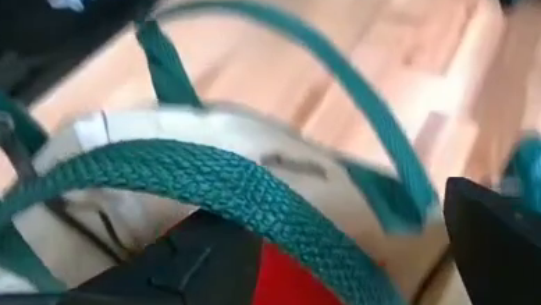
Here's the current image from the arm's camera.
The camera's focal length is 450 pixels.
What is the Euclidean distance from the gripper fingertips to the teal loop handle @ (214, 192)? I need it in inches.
Roughly 1.4 inches.
